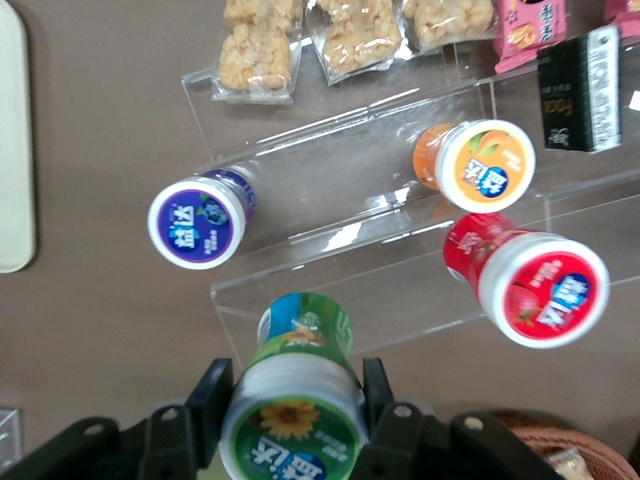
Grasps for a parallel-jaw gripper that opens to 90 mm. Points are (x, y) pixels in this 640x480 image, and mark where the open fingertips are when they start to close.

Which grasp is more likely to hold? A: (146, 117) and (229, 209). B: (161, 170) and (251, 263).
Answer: B

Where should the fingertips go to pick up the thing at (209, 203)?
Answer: [[173, 168], [243, 262]]

